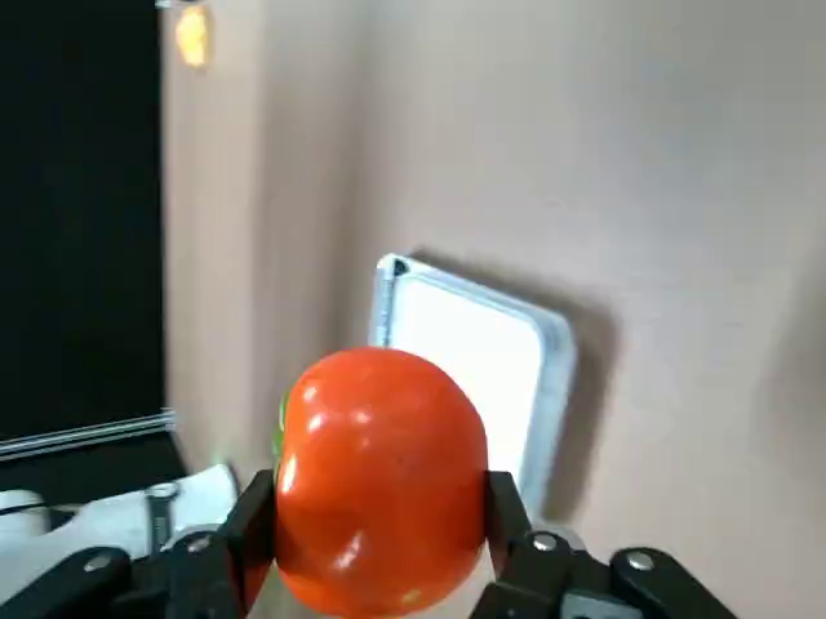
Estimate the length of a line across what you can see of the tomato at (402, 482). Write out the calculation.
Actual span ≈ 5.5 cm
Edge pixels: (275, 482), (484, 482)
Span in the image = 484 - 275 = 209 px
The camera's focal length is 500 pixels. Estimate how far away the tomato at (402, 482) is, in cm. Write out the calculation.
Depth = focal length × actual span / span in the image = 500 × 5.5 / 209 = 13.2 cm
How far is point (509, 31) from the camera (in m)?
0.316
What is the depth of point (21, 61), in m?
1.010
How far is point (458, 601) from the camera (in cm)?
40.1
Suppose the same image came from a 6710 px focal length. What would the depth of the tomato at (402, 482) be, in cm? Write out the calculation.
Depth = focal length × actual span / span in the image = 6710 × 5.5 / 209 = 176.6 cm
